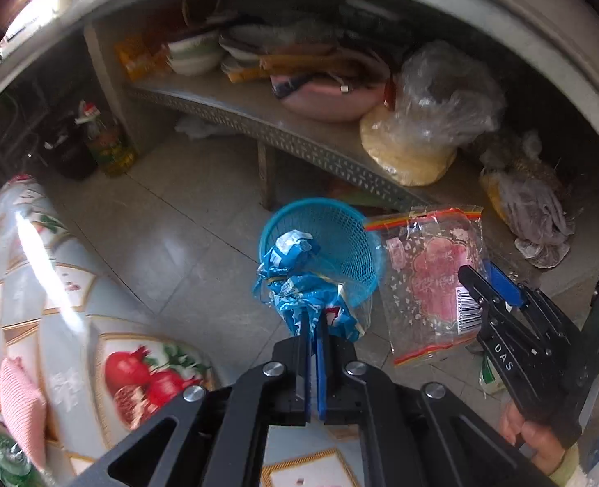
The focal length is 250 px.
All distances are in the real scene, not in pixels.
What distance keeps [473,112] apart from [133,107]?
99.0cm

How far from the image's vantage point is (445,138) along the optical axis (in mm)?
289

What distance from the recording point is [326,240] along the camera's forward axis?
630mm

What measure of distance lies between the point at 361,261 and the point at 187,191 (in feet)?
1.998

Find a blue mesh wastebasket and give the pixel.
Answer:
(329, 245)

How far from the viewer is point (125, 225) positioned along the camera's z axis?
713 mm

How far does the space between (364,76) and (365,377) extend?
1.675 feet

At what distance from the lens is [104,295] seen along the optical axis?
0.203 metres

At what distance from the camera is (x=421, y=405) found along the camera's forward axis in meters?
0.057

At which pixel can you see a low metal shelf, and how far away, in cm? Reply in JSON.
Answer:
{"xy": [308, 143], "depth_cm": 42.5}

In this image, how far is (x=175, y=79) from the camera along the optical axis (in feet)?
1.722

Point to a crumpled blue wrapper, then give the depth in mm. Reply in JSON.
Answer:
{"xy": [296, 278], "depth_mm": 135}

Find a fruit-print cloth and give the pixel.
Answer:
(62,311)

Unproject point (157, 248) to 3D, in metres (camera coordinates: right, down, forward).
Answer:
(-0.433, 0.010, 0.687)

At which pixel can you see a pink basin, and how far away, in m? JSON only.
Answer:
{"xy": [329, 102], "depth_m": 0.372}

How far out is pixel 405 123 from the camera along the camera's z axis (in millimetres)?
318

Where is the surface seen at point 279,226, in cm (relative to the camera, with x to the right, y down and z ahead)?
(-4.3, -3.6, 53.9)

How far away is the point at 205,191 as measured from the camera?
795mm

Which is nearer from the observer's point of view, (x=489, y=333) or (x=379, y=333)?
(x=489, y=333)

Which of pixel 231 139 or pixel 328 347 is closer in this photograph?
pixel 328 347

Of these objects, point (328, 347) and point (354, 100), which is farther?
point (354, 100)

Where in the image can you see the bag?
[429, 278]

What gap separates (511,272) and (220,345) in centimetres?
67.9
